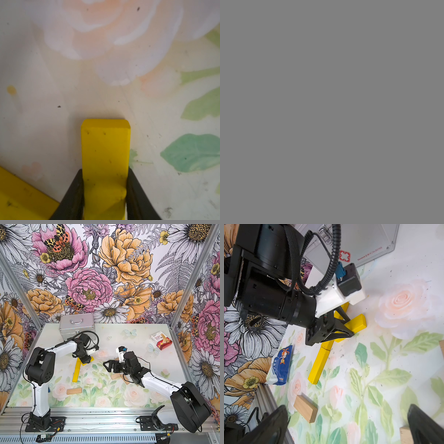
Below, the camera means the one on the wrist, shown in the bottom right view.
L/R offset to the blue-white sachet @ <280, 366> from the tips?
A: right 0.249 metres
B: left 0.249 metres
-> B: left 0.249 metres
how far is the blue-white sachet @ <280, 366> in front of gripper along the direction its pointing
A: 0.301 metres
B: 0.169 metres
-> A: 0.301 metres
